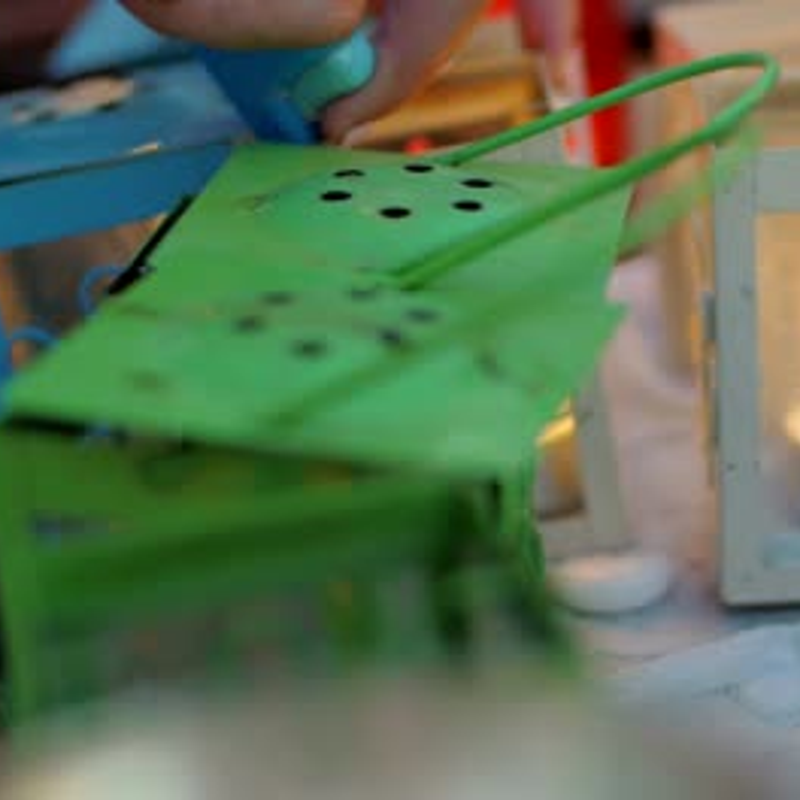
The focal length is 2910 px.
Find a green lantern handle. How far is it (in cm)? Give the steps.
Location: (604, 177)
Opposite edges: (395, 274), (774, 62)
Size in pixels = sqrt((774 - 395)**2 + (274 - 62)**2) = 434 px
Physical size ~ 7.0 cm
Distance = focal length * physical size / size in pixels = 2910 * 7.0 / 434 = 46.9 cm
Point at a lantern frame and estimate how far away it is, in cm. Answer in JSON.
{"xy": [740, 365], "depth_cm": 56.9}
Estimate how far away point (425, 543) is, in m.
0.433
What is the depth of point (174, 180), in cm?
56.5
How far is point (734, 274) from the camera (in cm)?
56.3
